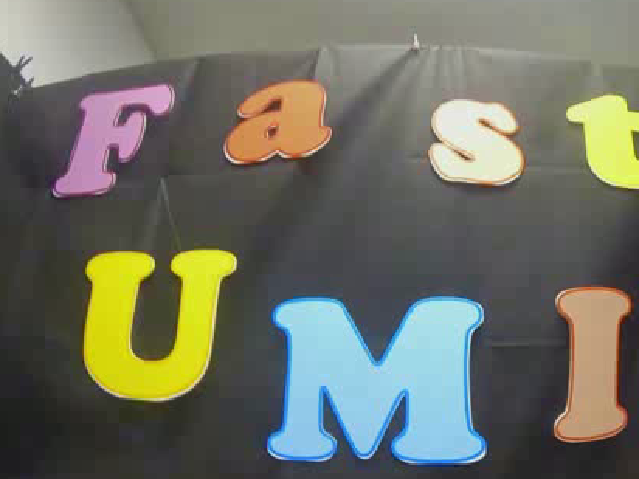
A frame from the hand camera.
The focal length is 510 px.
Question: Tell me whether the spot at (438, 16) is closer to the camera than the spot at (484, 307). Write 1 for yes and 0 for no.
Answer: 0

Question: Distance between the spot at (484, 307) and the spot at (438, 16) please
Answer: 68.3 in.

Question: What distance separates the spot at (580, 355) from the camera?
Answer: 26.9 in.

